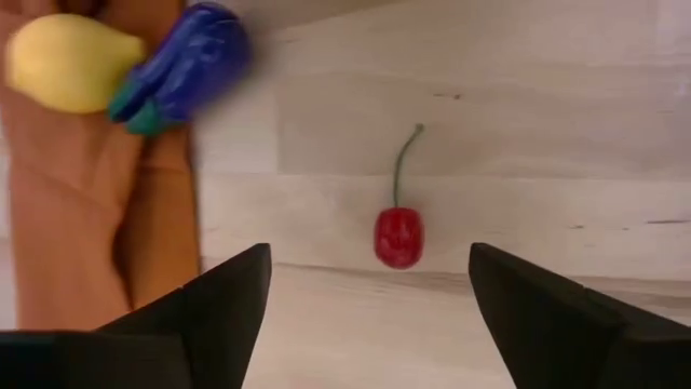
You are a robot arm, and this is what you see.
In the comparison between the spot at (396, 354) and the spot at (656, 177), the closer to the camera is the spot at (656, 177).
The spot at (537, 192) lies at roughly 149 millimeters from the camera.
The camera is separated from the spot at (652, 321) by 63 millimeters.
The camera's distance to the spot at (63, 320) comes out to 225 millimeters.
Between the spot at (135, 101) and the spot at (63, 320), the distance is 167 millimeters.
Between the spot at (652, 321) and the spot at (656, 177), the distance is 105 millimeters.
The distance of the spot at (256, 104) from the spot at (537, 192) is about 139 millimeters.
